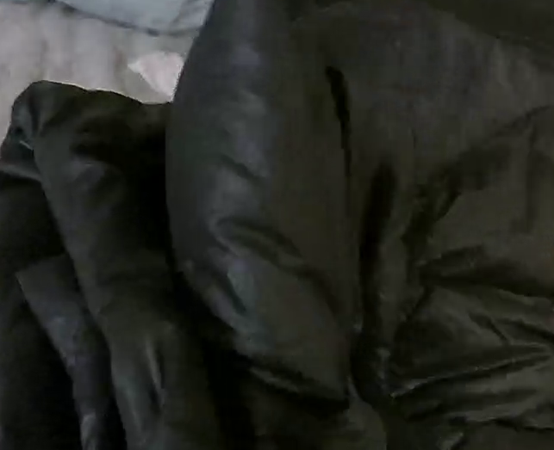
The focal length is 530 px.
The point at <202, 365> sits 3.1 in from the camera.
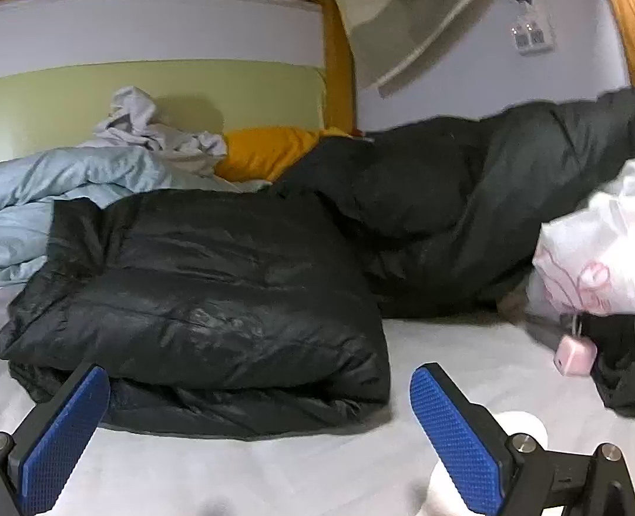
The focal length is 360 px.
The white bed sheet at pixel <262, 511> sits 6.0 in from the camera.
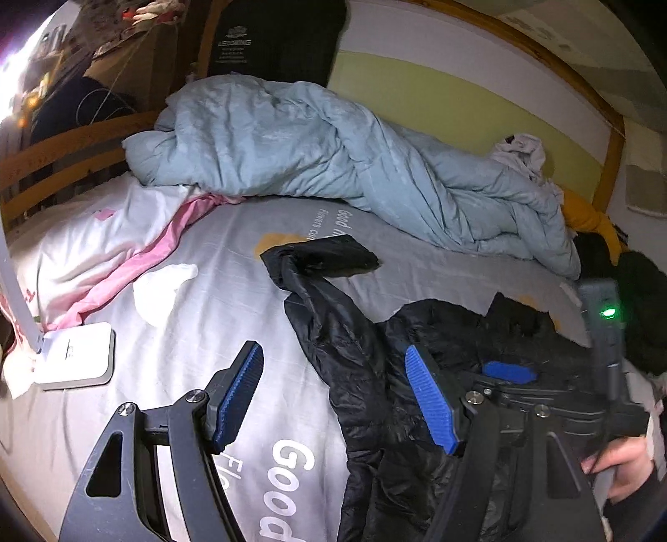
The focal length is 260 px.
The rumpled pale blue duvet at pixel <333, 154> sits 23.4 in from the camera.
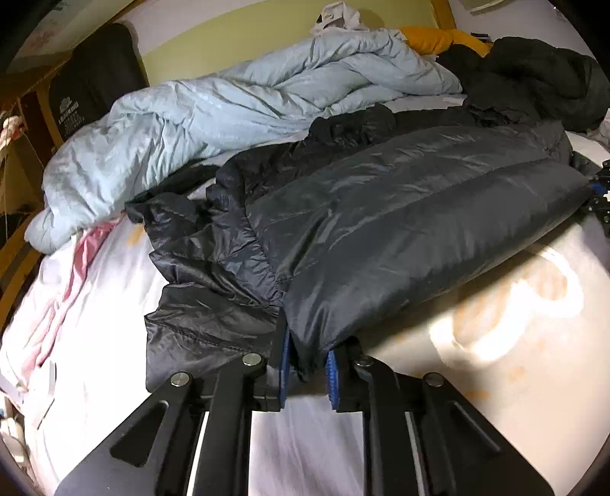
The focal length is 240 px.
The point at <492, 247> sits 3.1 in from the camera.
